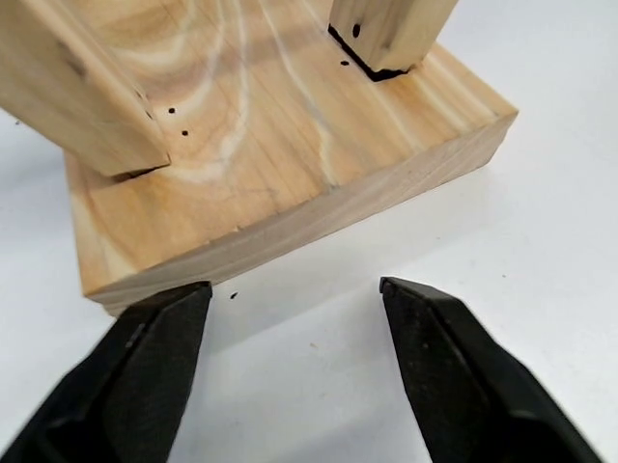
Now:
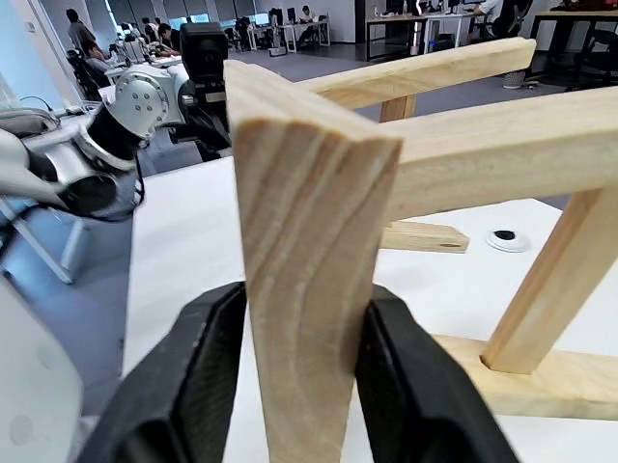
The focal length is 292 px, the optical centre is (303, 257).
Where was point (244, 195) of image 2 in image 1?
moved
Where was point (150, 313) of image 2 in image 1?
out of view
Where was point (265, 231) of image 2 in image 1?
moved
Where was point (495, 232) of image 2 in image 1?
out of view
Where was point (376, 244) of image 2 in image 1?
moved
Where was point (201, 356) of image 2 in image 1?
on the gripper
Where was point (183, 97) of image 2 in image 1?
out of view
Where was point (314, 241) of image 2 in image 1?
moved
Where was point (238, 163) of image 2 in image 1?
moved
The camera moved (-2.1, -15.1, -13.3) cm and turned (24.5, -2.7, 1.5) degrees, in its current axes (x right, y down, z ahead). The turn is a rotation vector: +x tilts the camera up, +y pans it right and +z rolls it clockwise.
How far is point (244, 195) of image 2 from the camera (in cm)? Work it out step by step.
In image 1: it moved, so can't triangulate
Estimated depth ≈ 6.3 cm
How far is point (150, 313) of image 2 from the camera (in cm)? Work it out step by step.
In image 1: out of view, so can't triangulate
Estimated depth ≈ 38.6 cm
